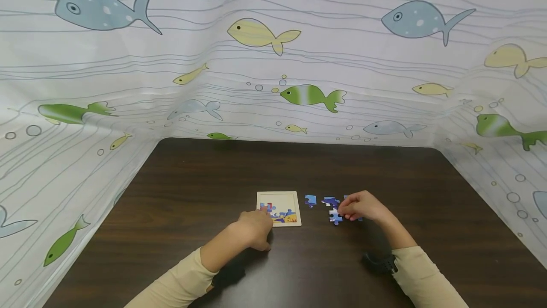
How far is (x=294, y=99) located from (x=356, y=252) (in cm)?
44.8

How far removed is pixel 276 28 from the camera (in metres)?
0.397

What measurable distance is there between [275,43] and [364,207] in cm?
43.9

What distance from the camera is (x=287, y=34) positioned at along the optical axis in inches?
15.92

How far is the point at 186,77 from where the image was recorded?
0.444 metres

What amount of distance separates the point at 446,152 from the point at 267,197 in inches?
25.88

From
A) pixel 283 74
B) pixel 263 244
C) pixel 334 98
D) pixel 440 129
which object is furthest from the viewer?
pixel 440 129

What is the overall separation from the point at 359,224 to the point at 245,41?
0.540 meters

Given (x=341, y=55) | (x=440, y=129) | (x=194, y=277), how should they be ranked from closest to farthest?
(x=194, y=277) < (x=341, y=55) < (x=440, y=129)

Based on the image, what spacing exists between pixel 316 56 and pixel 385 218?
0.415 metres

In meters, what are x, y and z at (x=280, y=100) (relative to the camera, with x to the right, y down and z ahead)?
(0.010, -0.166, 0.555)

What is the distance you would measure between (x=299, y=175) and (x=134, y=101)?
1.555 feet

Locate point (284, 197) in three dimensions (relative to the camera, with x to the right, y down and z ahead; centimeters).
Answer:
(1.9, 13.2, 53.6)

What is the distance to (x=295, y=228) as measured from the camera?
1.561ft

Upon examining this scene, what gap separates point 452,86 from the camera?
468 millimetres

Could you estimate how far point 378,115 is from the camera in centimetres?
55.3

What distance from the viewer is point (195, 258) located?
1.055ft

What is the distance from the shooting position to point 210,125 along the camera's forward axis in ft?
2.096

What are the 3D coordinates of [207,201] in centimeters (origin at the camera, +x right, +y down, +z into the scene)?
(-18.0, 13.6, 51.2)

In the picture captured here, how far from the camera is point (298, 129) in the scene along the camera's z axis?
0.627 meters

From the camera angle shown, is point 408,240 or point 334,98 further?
point 334,98
